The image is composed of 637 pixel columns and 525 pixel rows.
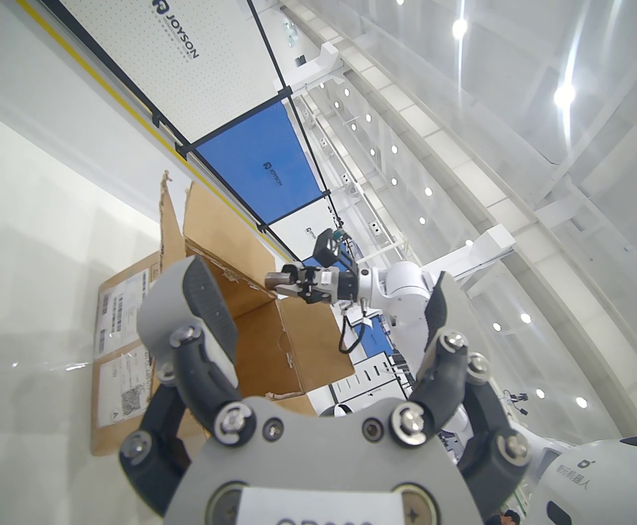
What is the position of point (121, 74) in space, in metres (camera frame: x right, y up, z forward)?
(-1.456, 1.344, 1.559)

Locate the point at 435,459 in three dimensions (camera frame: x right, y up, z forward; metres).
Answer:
(0.026, -0.047, 0.054)

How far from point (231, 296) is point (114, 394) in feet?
0.869

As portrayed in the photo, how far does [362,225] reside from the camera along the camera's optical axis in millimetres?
6916

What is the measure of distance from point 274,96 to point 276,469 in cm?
254.0

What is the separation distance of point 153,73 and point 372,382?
12.238 ft

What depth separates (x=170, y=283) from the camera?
0.087 metres

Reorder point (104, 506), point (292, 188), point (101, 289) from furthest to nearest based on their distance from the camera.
point (292, 188)
point (101, 289)
point (104, 506)

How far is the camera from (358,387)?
3028 millimetres

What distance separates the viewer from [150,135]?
71.29 inches

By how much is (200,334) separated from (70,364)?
1.160 feet

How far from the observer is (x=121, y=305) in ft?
1.019

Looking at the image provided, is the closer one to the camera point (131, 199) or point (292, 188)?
point (131, 199)

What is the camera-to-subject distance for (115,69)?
1.527 meters

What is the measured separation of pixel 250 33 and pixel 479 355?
93.28 inches

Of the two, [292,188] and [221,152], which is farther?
[292,188]

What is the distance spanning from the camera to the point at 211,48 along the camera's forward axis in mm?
1625

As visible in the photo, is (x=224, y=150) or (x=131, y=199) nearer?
(x=131, y=199)

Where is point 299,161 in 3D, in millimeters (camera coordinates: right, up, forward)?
(-289, 1149, 2696)

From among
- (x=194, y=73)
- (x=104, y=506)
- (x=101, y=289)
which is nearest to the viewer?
(x=104, y=506)

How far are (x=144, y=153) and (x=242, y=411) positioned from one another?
7.316 ft

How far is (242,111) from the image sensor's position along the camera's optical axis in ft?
6.760

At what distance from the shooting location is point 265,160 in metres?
2.539
